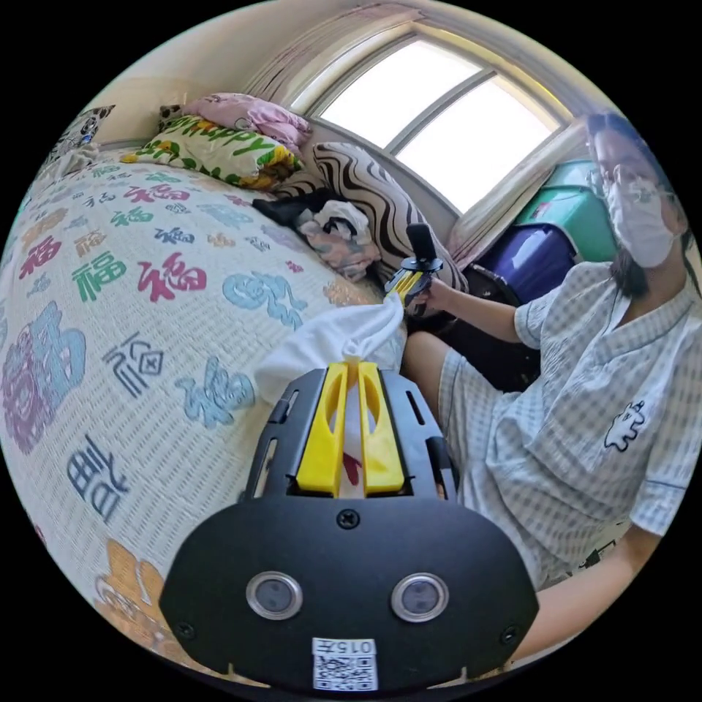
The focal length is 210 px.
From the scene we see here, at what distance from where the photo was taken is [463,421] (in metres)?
0.41

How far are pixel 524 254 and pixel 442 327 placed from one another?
48.9 cm

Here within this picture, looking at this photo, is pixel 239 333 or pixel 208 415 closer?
pixel 208 415

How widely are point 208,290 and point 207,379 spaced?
0.15 m

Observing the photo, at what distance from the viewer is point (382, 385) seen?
10.4 cm

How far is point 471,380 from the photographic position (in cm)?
47.2

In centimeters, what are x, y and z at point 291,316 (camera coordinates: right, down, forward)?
(-11.3, -7.4, 35.4)

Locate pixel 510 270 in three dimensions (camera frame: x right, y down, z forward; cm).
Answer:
(64.0, -35.9, 65.8)

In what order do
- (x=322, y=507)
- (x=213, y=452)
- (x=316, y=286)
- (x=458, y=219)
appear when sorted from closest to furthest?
(x=322, y=507) < (x=213, y=452) < (x=316, y=286) < (x=458, y=219)

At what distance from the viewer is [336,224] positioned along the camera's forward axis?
0.58 meters

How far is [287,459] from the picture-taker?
66mm

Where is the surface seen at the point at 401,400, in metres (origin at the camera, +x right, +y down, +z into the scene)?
(0.022, 0.019, 0.091)

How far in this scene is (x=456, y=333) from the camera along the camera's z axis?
738mm

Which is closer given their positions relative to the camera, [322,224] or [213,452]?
[213,452]

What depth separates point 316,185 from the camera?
77.8cm

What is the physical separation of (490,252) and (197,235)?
1.19m

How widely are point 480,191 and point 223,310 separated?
157.4 cm

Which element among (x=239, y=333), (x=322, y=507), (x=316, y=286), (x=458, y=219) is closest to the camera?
(x=322, y=507)

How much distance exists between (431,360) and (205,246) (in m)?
0.61

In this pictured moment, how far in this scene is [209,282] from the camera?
270 mm

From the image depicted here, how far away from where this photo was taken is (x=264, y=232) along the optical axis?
491 millimetres

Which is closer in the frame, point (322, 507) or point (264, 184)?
point (322, 507)
